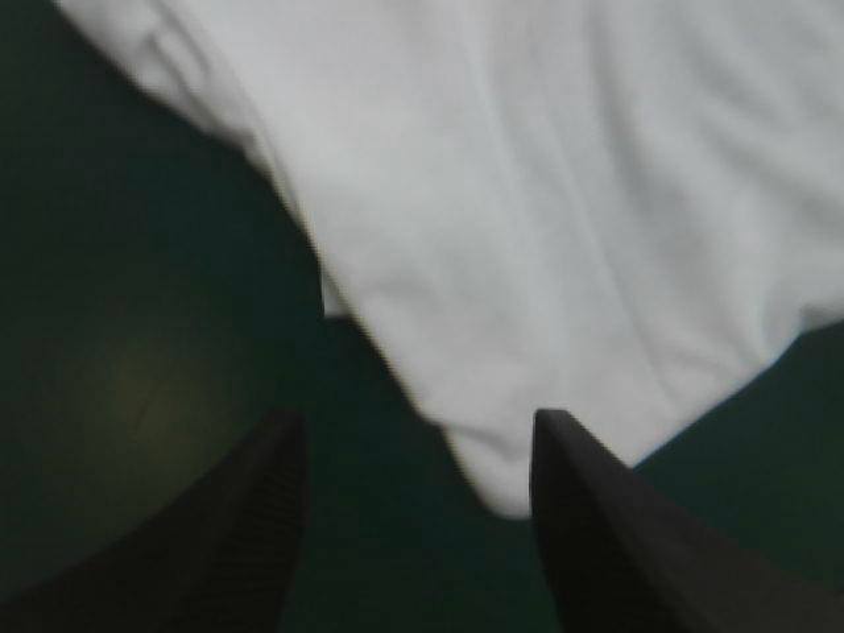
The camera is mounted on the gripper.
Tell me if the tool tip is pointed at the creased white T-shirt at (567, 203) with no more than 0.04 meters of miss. Nope.
